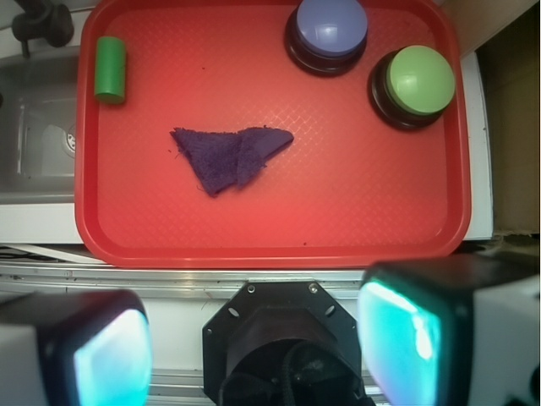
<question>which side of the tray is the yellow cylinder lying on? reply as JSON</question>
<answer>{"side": "left", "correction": "the cylinder is green, not yellow"}</answer>
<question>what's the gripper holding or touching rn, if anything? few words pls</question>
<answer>Nothing, it's empty</answer>
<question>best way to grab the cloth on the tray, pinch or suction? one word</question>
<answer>Pinch</answer>
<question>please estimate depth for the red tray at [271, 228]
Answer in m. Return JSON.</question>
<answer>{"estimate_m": 0.309}</answer>
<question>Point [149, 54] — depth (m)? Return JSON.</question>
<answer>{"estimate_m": 0.313}</answer>
